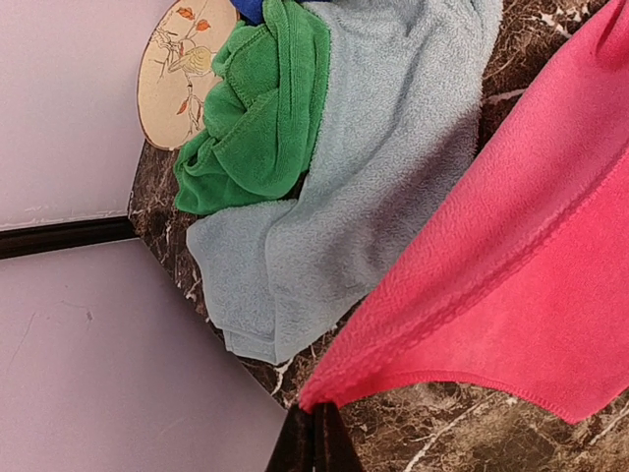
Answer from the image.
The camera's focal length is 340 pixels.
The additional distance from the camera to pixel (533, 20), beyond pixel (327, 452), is 10 cm.
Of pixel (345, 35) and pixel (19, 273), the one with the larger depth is pixel (19, 273).
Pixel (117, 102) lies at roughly 39 cm from the camera.
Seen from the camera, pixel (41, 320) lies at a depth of 32 cm.
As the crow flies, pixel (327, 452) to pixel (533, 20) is 26 cm.
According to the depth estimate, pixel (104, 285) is 42 cm from the camera.
